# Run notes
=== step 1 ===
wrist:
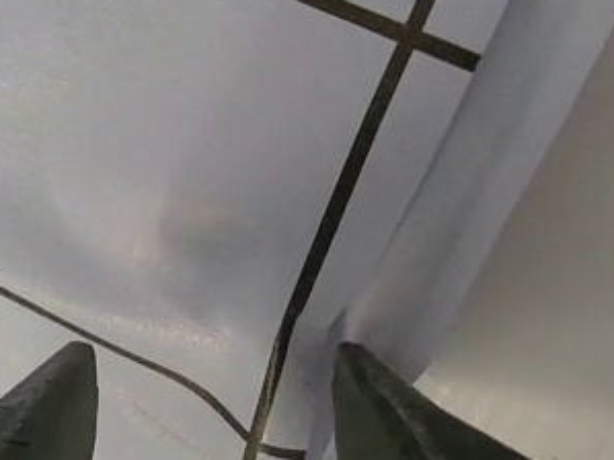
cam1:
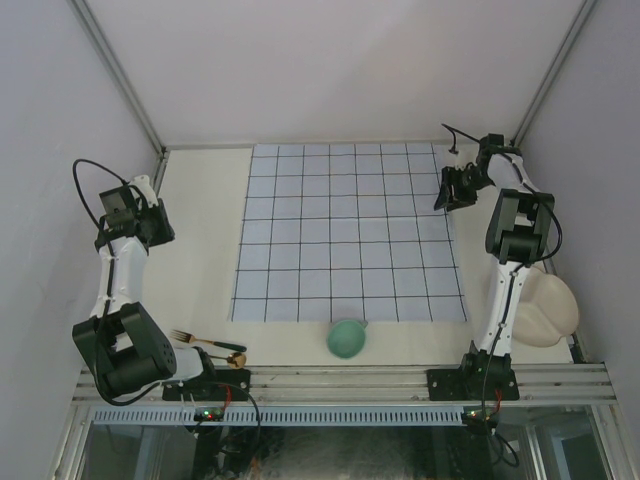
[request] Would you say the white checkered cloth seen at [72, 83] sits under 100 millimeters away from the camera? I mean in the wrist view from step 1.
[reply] No.
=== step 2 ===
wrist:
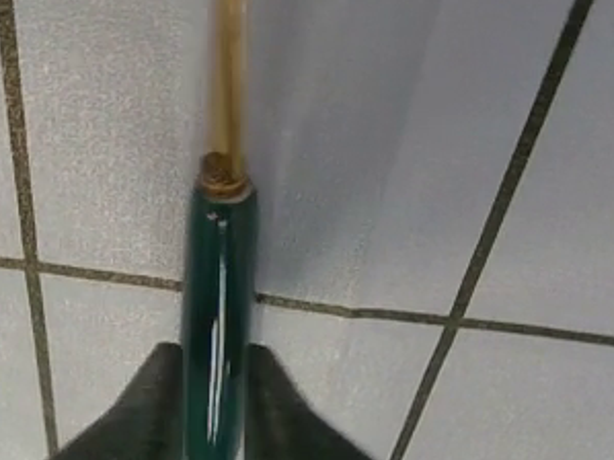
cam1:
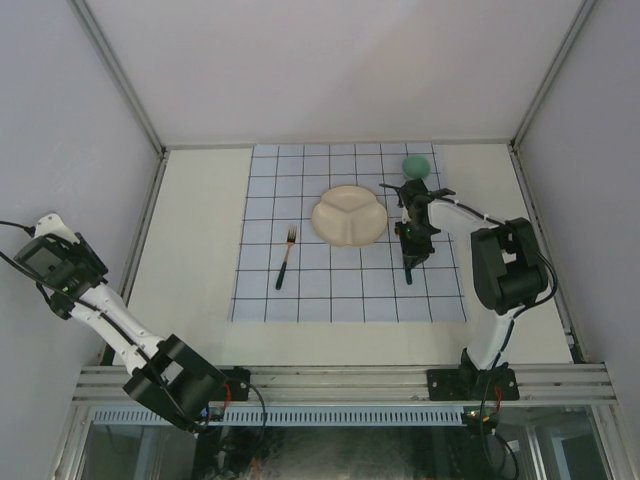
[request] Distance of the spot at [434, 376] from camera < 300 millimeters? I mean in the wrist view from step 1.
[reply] Yes.
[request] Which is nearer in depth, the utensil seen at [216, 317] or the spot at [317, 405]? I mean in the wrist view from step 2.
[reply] utensil seen at [216, 317]
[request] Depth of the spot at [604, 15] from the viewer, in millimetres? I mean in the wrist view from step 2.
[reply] 120
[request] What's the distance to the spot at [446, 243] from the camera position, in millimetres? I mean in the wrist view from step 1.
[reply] 142
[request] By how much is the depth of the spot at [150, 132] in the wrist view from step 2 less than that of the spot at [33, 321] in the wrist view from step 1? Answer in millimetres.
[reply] 52
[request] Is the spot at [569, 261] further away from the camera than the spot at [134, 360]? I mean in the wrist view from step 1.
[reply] No.
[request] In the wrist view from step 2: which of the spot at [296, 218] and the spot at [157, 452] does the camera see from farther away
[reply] spot at [296, 218]
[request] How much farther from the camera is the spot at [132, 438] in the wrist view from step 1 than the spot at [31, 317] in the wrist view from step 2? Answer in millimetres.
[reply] 26
